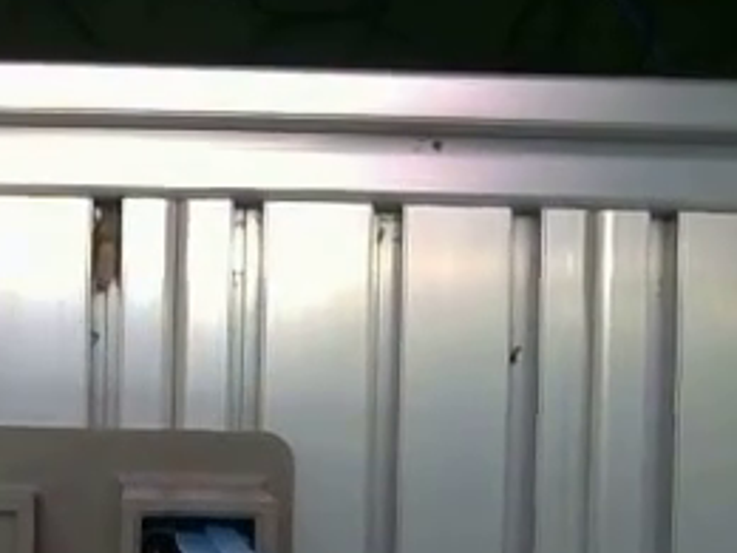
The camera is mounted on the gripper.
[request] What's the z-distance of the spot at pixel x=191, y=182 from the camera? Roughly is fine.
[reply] Roughly 0.32 m.
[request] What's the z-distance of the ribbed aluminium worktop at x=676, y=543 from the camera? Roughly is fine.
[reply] Roughly 0.34 m.
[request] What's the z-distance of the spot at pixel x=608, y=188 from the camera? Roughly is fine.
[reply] Roughly 0.34 m.
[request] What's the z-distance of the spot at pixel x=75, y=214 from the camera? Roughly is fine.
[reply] Roughly 0.31 m.
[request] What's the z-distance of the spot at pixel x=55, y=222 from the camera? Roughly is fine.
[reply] Roughly 0.31 m.
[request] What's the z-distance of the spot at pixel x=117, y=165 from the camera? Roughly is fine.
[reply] Roughly 0.32 m.
